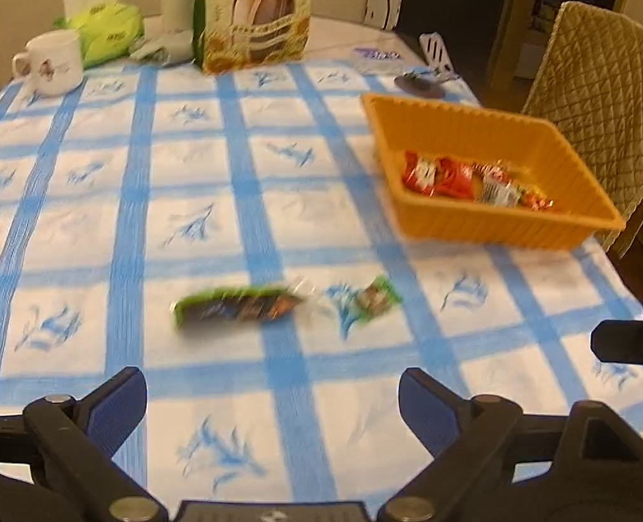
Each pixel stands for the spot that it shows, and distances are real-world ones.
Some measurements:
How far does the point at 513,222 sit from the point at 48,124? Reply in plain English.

Measured point to point, the point at 48,124 and the point at 513,222 are 58.0 cm apart.

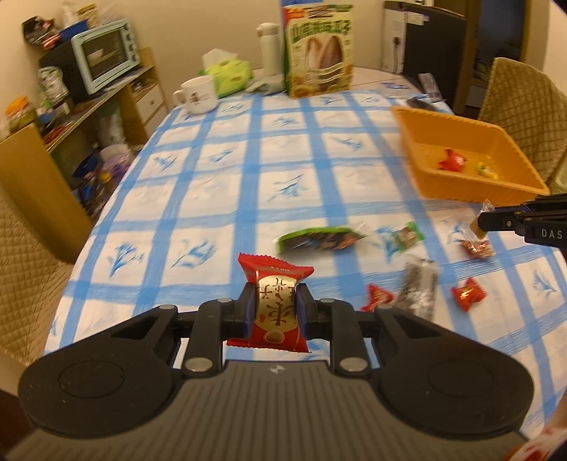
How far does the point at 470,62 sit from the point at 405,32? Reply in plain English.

Measured point to point, the point at 405,32 and the point at 470,62 are 202.6 cm apart.

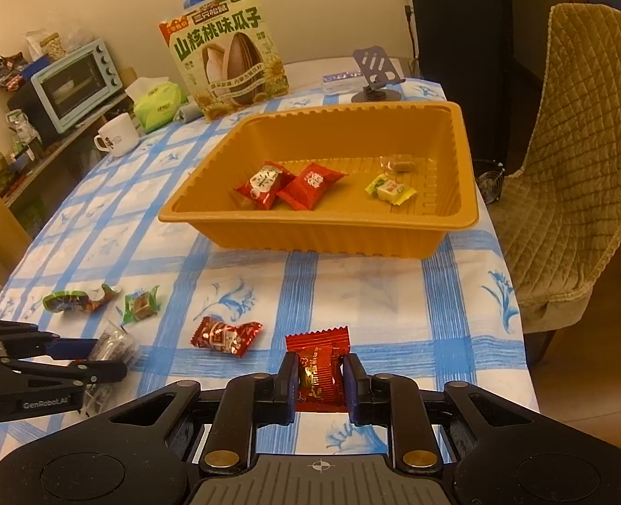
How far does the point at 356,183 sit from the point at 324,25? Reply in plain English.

Measured point to point, the point at 324,25 and the point at 356,183 are 105.3 cm apart.

